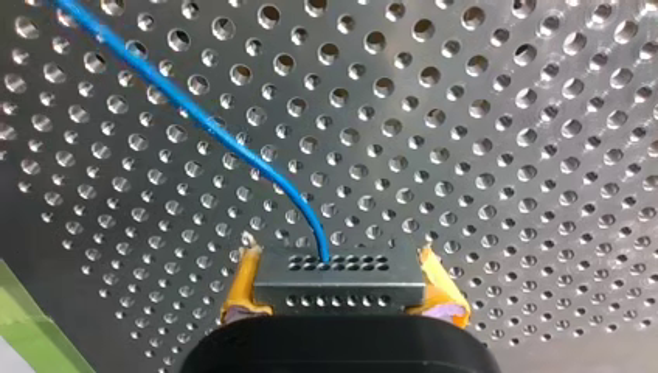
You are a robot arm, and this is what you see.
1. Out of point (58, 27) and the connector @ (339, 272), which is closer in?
The connector @ (339, 272)
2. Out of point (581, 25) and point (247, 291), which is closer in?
Point (247, 291)
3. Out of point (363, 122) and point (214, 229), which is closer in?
Point (363, 122)
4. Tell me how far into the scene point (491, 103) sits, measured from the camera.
21.3 cm
